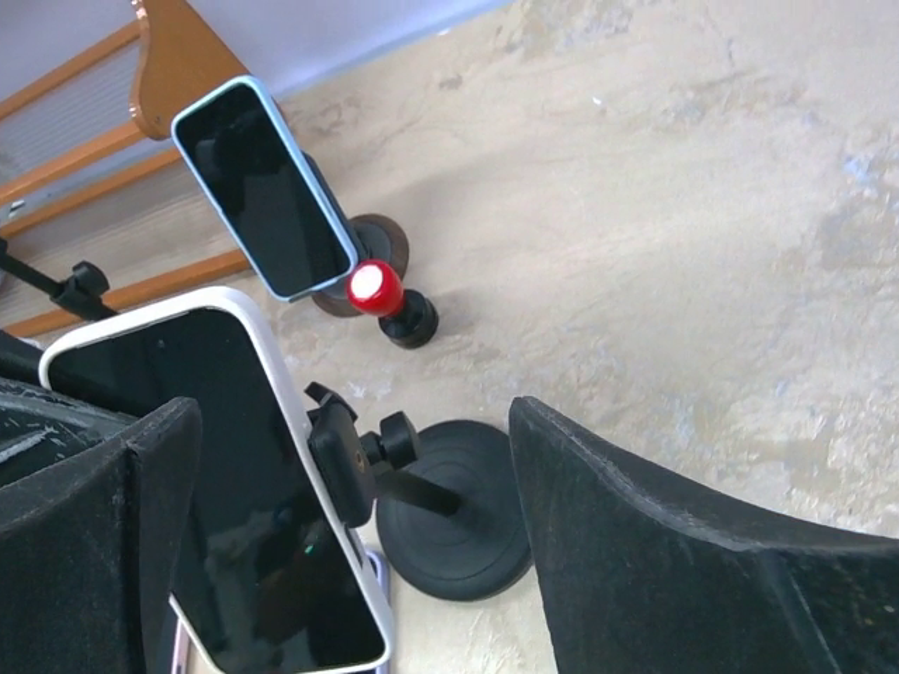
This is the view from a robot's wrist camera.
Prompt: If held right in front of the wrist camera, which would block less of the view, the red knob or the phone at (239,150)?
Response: the red knob

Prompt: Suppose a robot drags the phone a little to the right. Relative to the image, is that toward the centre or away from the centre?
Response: toward the centre

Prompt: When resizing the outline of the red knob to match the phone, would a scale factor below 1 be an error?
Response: yes

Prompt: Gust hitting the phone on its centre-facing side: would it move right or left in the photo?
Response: left

